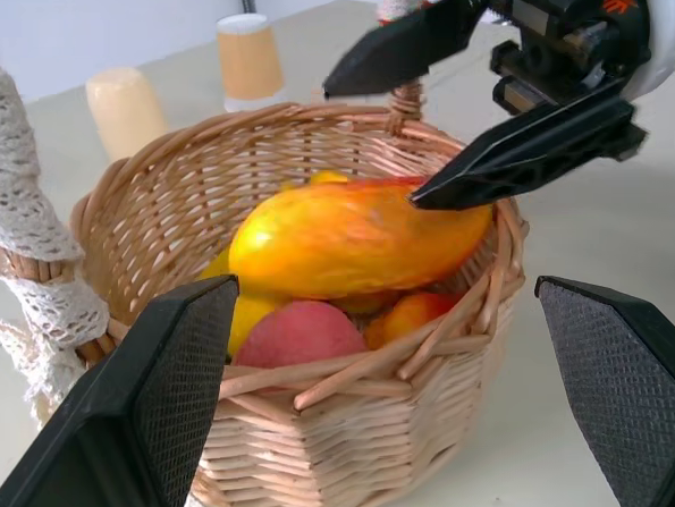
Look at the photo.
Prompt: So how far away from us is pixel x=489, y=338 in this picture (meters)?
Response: roughly 0.142 meters

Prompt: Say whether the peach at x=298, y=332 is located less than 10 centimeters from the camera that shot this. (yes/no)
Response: no

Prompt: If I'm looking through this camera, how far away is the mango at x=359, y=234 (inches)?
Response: roughly 7.1 inches

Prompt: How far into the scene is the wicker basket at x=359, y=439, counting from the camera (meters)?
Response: roughly 0.146 meters

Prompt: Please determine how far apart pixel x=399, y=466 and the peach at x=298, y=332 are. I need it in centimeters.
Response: roughly 6.4 centimeters

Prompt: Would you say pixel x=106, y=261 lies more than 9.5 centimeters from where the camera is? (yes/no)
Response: yes

